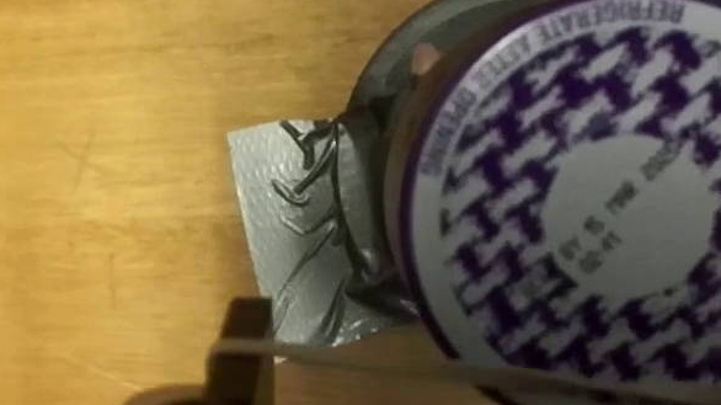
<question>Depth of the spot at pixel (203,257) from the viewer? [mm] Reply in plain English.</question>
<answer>268 millimeters or so.</answer>
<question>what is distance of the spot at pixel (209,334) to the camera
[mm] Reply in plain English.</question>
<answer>The camera is 271 millimeters from the spot at pixel (209,334).</answer>
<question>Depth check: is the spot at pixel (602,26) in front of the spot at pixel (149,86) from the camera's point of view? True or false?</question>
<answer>true</answer>
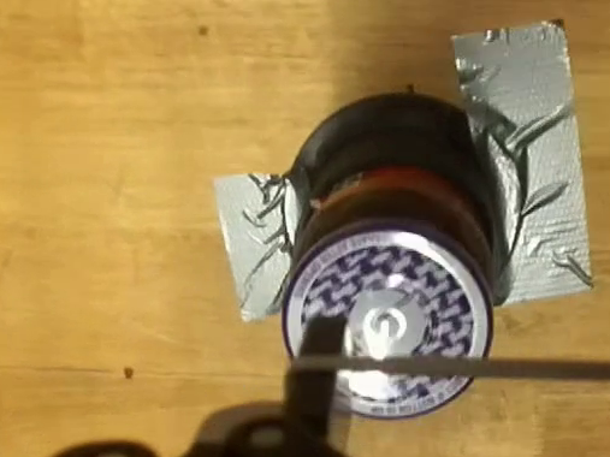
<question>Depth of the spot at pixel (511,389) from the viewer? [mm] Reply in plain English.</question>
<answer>419 millimeters or so.</answer>
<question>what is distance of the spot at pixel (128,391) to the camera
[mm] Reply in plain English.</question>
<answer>The camera is 448 millimeters from the spot at pixel (128,391).</answer>
